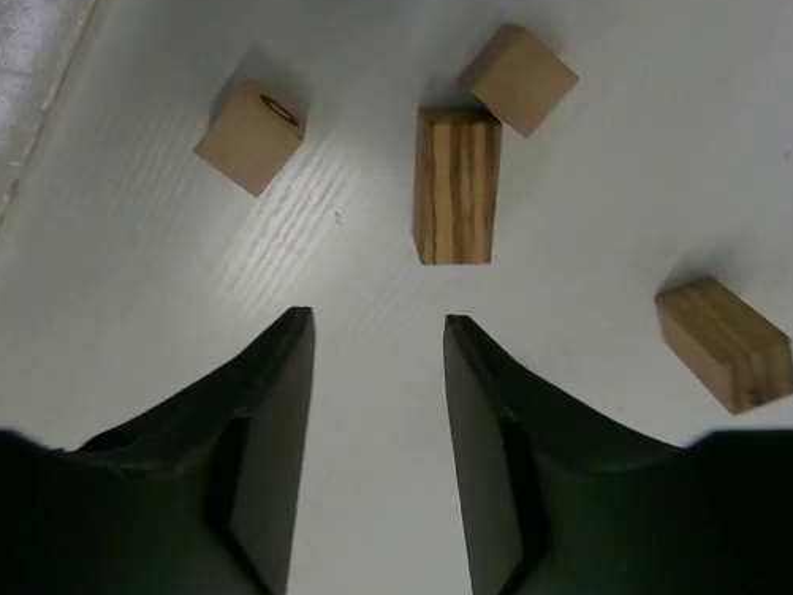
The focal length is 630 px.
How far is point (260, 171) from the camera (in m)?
0.233
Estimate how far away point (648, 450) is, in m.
0.071
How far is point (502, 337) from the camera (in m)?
0.304
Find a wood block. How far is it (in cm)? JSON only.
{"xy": [730, 347], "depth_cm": 25.5}
